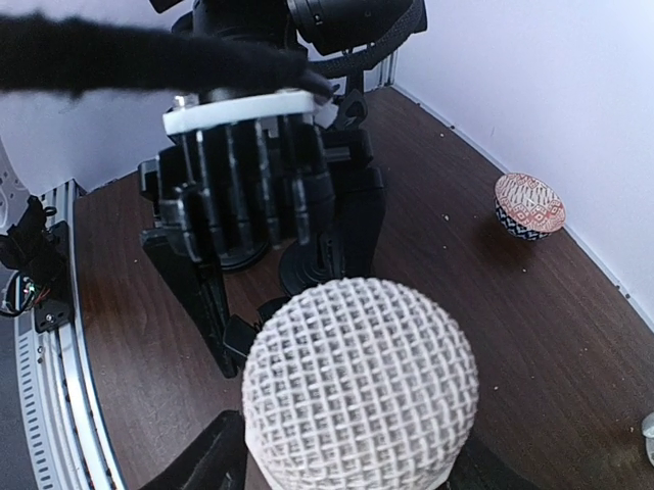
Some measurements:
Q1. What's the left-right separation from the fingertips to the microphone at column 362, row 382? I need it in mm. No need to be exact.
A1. right: 5

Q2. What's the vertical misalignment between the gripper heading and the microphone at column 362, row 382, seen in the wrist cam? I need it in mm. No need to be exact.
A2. up: 31

